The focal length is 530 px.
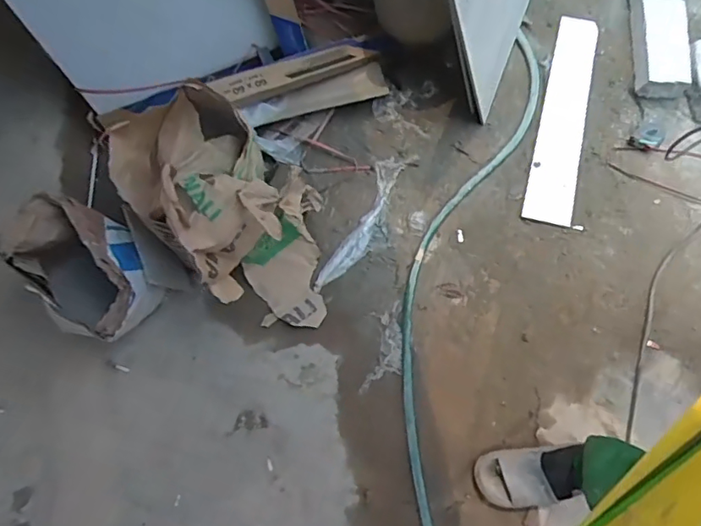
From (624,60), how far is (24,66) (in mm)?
1657

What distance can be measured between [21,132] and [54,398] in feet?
2.563

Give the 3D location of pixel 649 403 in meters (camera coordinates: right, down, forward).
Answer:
(0.676, 0.318, 1.196)

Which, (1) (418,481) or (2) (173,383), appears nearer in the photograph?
(1) (418,481)

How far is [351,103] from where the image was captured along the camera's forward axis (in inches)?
57.79

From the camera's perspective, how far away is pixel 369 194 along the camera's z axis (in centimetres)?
142.1

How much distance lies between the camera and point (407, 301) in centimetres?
131.5

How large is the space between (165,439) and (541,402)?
2.994 feet

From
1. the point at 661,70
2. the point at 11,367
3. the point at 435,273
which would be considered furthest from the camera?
the point at 661,70

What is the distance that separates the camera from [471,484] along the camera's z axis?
1190mm

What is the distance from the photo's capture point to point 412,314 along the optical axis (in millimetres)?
1288

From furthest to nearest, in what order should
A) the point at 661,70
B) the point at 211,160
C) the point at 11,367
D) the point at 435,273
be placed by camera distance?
the point at 661,70 > the point at 11,367 > the point at 435,273 > the point at 211,160

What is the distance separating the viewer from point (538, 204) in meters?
1.361

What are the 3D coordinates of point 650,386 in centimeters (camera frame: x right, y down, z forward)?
(68.7, 28.3, 121.2)

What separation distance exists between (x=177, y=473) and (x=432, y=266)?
803 mm

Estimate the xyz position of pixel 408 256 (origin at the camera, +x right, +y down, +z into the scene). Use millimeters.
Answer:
(147, -16, 1351)

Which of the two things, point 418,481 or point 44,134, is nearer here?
point 418,481

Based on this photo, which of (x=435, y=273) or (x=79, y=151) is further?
(x=79, y=151)

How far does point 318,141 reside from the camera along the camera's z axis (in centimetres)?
146.2

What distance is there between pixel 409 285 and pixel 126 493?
2.851 ft

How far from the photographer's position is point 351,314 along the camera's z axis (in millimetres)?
1328

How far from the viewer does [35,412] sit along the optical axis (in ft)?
4.644

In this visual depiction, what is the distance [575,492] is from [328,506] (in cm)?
53.4
